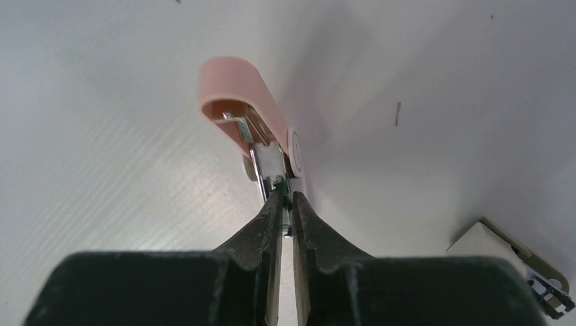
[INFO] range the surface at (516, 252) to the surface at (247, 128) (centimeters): 15.2
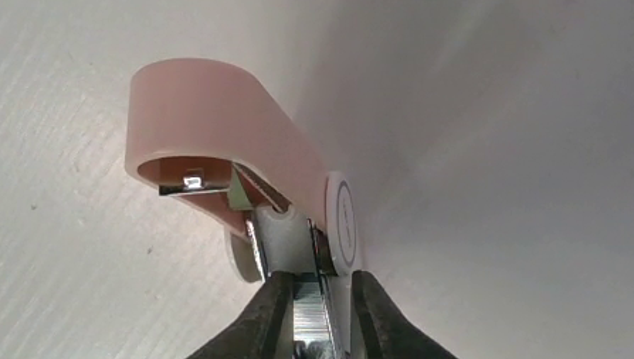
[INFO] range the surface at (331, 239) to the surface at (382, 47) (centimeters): 4.9
